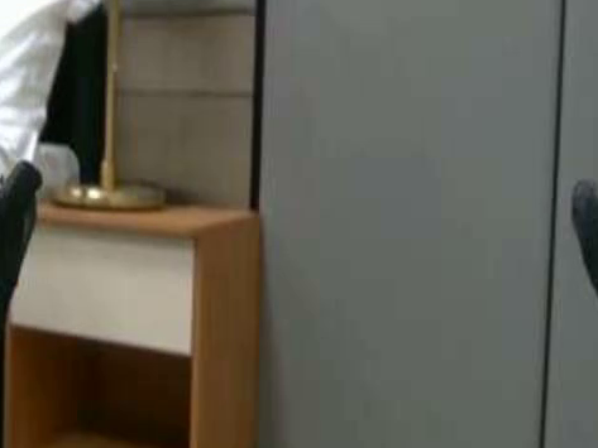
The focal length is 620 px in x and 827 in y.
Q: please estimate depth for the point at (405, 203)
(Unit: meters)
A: ~1.162 meters
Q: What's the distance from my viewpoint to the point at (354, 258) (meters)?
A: ~1.198 meters
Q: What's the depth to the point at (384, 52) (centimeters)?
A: ~115.7 centimeters
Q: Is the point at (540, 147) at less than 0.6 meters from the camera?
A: No
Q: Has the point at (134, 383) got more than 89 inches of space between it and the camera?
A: No
